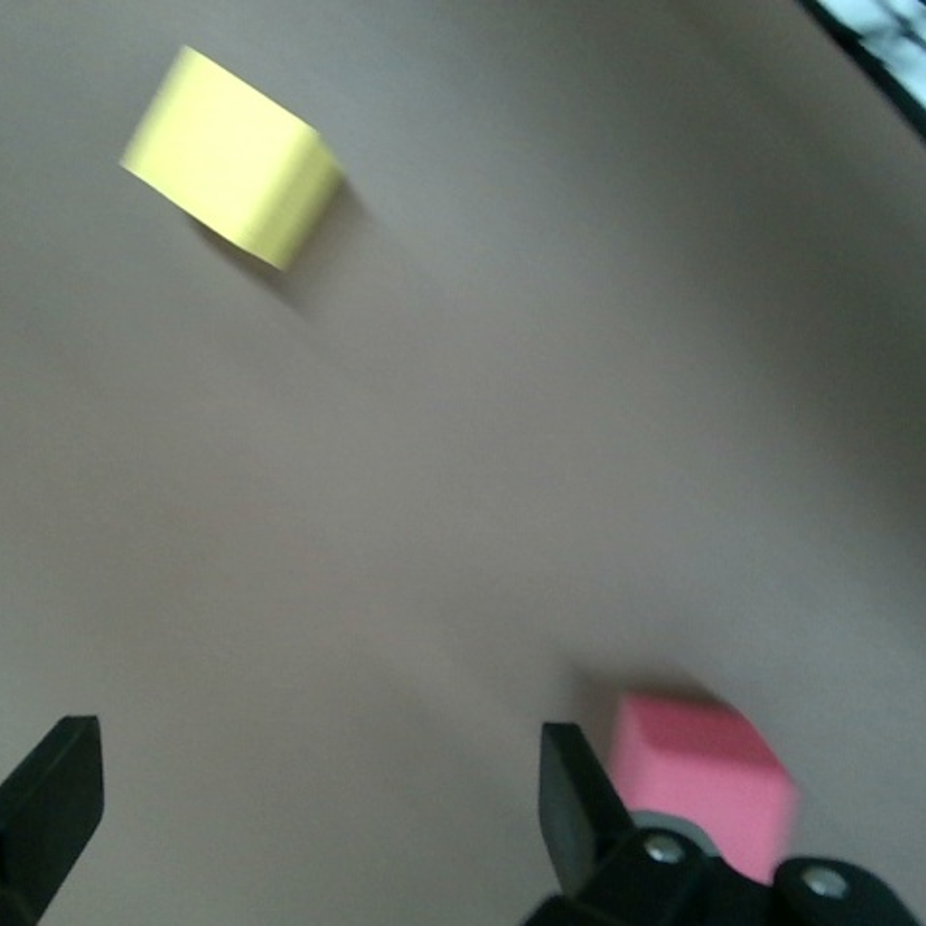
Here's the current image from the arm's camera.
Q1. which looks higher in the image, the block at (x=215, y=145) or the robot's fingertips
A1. In the image, the block at (x=215, y=145) appears higher than the robot's fingertips.

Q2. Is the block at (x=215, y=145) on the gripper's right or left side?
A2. Left, no doubt.

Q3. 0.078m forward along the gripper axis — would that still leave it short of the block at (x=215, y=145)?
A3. Yes.

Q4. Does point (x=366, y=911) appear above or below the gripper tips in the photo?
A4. Point (x=366, y=911) appears below the gripper tips in the photo.

